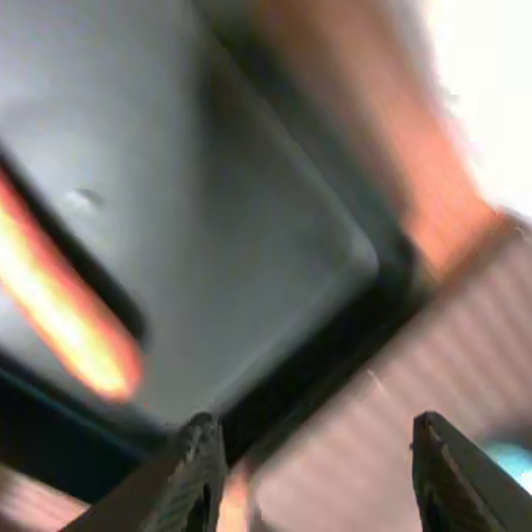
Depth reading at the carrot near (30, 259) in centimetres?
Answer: 19.1
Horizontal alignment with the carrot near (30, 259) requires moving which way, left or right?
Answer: left
